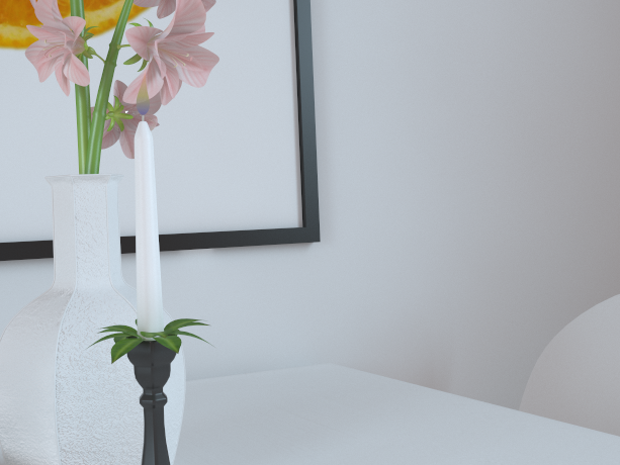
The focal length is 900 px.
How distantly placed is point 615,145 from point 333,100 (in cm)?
55

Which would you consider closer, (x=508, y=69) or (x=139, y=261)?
(x=139, y=261)

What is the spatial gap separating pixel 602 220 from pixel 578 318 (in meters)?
0.32

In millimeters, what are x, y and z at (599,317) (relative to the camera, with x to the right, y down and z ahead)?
(382, 112, 1232)

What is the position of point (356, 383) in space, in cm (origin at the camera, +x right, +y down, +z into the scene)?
(5, 18, 107)

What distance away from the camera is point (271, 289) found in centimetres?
120

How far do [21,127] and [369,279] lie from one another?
53 centimetres

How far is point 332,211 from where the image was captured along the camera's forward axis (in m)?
1.25

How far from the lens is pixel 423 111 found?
133cm

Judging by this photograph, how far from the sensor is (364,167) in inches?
50.4

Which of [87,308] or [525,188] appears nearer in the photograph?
[87,308]

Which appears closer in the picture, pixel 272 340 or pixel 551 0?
pixel 272 340

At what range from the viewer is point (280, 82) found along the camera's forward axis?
120cm

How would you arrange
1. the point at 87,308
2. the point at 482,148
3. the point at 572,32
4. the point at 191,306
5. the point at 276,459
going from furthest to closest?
the point at 572,32
the point at 482,148
the point at 191,306
the point at 276,459
the point at 87,308

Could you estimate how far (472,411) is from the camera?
91 centimetres

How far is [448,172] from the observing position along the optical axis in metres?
1.36

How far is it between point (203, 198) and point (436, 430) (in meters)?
0.45

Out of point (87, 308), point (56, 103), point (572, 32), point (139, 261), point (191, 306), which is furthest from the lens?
point (572, 32)

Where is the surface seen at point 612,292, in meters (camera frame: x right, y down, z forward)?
(0.50, 0.10, 1.53)

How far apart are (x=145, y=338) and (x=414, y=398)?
1.64ft

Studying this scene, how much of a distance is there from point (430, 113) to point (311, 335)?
377 mm

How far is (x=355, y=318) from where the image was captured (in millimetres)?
1272

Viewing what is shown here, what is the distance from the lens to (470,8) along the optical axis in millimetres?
1378
